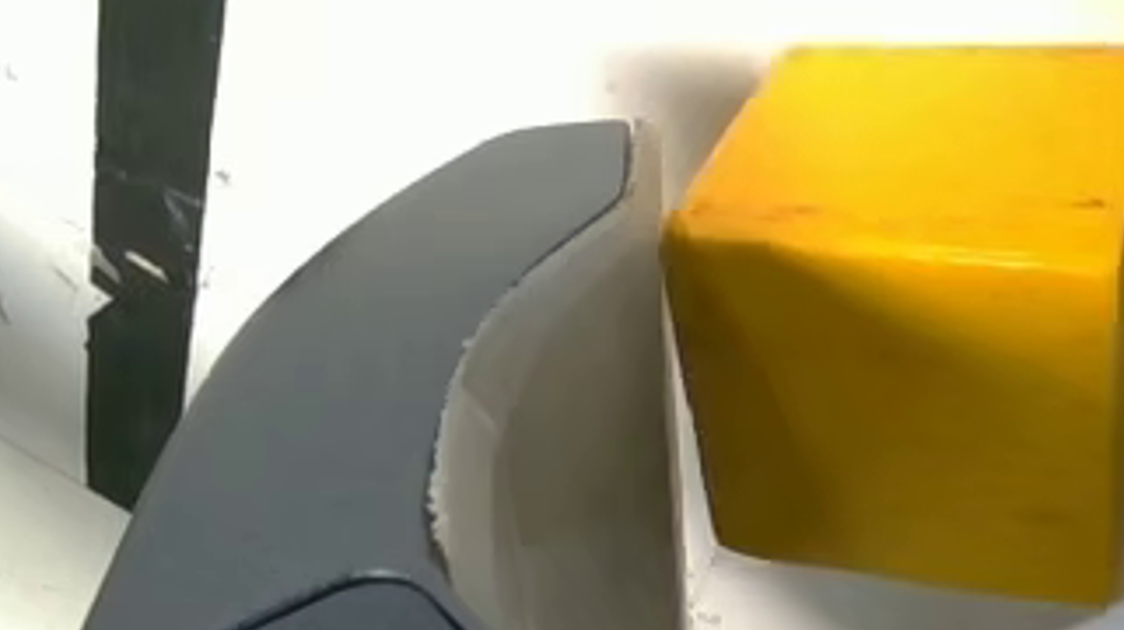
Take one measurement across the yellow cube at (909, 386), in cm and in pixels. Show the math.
Physical span ≈ 5.5 cm
Edges: (902, 579), (922, 47)
Span in pixels = √((922 - 902)² + (579 - 47)²) = 532 px
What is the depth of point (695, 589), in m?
0.210
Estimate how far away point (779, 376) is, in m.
0.124
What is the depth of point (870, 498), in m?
0.127
